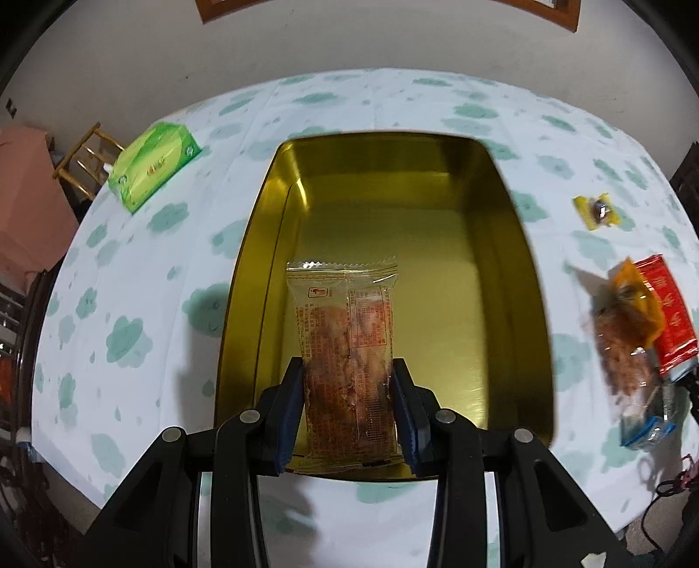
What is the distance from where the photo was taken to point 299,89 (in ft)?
1.148

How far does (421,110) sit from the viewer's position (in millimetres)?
285

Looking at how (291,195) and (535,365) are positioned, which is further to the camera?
(291,195)

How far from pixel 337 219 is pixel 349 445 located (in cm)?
17.2

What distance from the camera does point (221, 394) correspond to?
0.120 meters

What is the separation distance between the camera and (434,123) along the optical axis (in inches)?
10.64

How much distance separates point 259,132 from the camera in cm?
29.7

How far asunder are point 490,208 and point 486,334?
0.326 feet

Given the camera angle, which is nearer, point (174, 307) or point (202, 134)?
point (174, 307)

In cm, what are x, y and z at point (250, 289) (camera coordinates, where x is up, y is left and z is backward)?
(0.5, 6.2, -16.4)

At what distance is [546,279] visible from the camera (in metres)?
0.177

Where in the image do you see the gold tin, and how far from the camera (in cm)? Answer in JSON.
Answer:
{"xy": [472, 244], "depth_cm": 19.6}

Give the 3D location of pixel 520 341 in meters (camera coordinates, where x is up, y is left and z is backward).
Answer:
(-0.028, -0.109, -0.145)

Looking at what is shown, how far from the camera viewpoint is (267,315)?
0.185 m

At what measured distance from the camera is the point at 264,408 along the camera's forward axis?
8.2cm

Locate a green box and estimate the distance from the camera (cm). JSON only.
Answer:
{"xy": [153, 173], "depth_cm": 25.6}

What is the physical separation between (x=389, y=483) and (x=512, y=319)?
133 mm

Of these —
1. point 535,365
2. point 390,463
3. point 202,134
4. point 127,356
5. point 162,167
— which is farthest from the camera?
point 202,134
